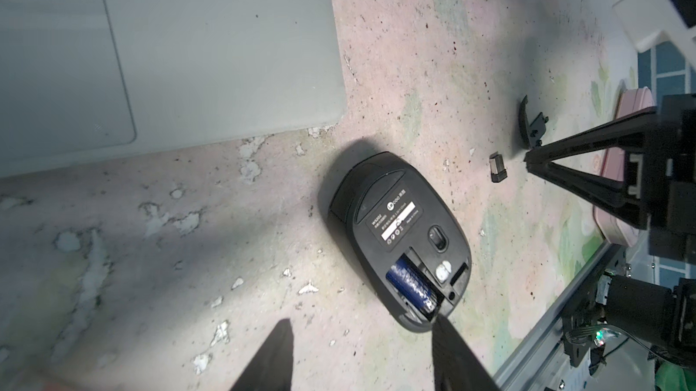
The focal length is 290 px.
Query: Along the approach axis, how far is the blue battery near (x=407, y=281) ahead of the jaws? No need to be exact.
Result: 4 cm.
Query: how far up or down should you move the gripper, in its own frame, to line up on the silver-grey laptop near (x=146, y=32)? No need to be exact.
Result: 8 cm up.
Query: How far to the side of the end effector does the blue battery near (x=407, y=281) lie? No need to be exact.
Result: 2 cm right.
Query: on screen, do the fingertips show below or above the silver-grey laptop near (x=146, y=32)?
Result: Below.
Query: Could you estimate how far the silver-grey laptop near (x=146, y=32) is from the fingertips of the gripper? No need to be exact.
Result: 11 cm.
